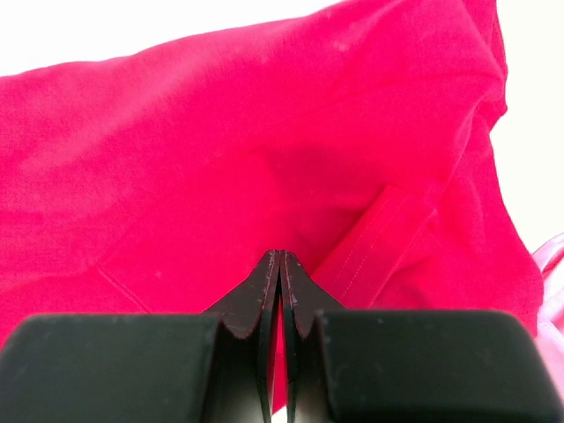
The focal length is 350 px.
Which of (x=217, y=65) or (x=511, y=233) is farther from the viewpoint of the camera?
(x=511, y=233)

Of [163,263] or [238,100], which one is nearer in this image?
[238,100]

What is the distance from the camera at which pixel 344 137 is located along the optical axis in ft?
0.559

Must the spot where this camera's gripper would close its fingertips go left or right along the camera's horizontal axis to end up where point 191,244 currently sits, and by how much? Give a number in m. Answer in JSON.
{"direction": "left", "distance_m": 0.045}

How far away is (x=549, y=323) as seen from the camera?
21.1 centimetres

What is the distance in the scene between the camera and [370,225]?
185 mm

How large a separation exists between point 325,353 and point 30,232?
180 mm

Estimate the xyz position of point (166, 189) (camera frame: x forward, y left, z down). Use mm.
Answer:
(167, 54, -10)

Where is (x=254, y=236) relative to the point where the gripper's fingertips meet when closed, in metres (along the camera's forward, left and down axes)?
(0.038, 0.013, -0.007)

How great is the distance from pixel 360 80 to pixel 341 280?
3.86 inches

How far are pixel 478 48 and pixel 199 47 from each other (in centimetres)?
12.8

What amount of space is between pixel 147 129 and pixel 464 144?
0.509ft

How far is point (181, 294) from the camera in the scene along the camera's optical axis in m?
0.185

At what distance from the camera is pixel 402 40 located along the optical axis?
157 millimetres

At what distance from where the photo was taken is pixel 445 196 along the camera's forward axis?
192mm

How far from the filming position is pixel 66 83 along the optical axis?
16.2cm

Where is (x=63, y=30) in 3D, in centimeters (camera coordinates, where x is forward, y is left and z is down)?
(17.1, 10.8, -9.0)

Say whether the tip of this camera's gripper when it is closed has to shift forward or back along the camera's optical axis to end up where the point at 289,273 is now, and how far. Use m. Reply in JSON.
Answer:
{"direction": "back", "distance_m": 0.038}

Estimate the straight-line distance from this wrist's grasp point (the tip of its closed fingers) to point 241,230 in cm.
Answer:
4.2

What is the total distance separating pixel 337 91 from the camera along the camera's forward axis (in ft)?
0.522

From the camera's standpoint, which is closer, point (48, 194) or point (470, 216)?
point (48, 194)

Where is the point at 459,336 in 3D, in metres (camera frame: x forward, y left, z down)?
(0.031, -0.016, 0.011)

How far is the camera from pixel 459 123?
6.53 inches

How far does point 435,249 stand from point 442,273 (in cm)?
1.5

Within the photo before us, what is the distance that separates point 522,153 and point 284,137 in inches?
6.24
